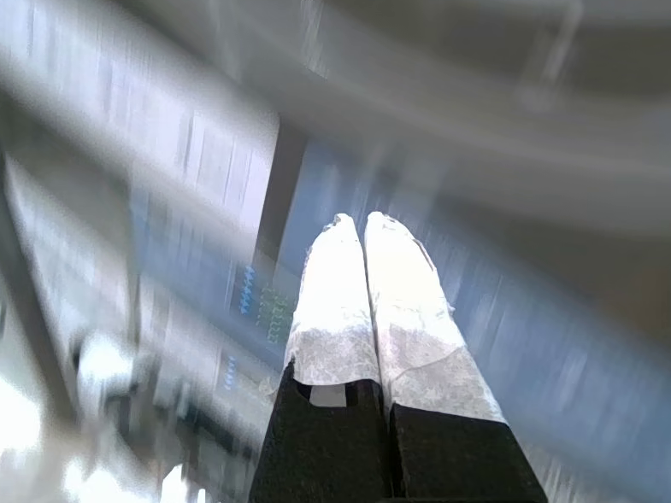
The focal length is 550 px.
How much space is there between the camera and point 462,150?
9.19 inches

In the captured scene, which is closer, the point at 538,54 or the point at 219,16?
the point at 538,54

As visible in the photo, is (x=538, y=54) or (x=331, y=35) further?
(x=331, y=35)

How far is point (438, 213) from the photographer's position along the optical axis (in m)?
0.257

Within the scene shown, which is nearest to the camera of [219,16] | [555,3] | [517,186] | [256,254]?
[555,3]

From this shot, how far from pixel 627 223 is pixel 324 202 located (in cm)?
14.2

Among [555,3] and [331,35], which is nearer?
[555,3]

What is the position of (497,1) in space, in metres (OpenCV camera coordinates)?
(0.060, -0.094, 0.210)

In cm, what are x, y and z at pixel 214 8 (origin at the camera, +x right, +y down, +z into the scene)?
(-6.0, -12.1, 27.3)

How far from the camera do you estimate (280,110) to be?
280 mm

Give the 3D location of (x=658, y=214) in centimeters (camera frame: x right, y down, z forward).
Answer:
(12.4, -1.4, 21.7)

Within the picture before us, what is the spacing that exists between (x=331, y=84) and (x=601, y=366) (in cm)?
18.3

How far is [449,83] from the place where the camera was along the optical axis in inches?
9.03

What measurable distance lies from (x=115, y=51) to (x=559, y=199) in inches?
10.41

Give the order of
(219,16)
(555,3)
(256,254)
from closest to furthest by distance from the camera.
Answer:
(555,3) < (219,16) < (256,254)

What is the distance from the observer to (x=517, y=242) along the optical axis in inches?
9.70

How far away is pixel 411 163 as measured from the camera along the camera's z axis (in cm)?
25.0

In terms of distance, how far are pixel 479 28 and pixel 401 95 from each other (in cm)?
4.0

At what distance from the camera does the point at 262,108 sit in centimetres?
28.8

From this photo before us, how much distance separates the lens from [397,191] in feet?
0.861

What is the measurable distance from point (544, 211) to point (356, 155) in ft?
0.290

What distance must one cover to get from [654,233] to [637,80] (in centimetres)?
6.1

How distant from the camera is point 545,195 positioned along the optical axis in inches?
9.11
